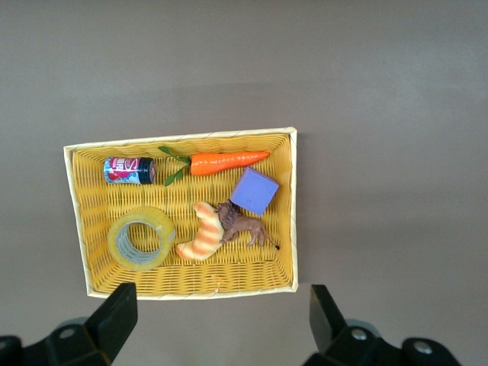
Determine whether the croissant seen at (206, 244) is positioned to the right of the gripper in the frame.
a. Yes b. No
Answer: b
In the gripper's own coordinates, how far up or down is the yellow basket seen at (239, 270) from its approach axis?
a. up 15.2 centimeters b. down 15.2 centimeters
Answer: b
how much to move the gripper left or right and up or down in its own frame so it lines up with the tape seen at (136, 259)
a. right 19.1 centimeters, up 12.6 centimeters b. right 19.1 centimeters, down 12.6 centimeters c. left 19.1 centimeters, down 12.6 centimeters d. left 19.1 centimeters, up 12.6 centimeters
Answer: c
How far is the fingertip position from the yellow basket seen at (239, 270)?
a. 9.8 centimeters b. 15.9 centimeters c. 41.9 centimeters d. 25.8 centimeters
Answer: c
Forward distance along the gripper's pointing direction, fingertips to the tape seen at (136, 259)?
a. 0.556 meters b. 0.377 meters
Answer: b
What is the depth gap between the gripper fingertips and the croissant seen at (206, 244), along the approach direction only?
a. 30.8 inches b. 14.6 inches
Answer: b
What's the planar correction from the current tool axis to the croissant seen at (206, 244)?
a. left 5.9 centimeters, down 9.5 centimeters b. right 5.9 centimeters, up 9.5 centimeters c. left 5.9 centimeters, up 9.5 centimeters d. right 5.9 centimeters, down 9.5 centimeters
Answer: a
